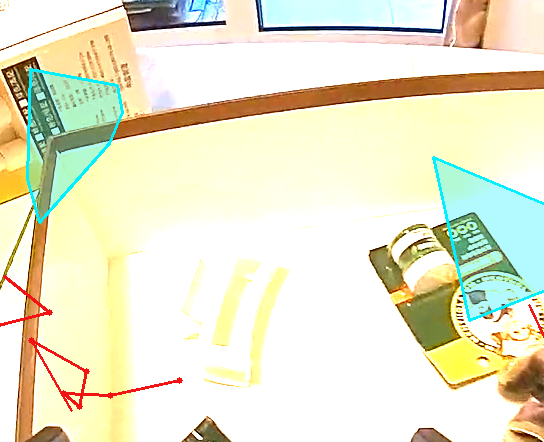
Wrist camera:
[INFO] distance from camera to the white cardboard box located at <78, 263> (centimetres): 34.1
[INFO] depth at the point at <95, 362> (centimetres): 33.2
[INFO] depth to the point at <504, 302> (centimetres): 37.0
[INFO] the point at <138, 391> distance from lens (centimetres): 34.8
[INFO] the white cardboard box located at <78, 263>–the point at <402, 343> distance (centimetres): 20.4
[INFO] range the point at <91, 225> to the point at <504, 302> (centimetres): 27.8
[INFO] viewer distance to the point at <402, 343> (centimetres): 36.0
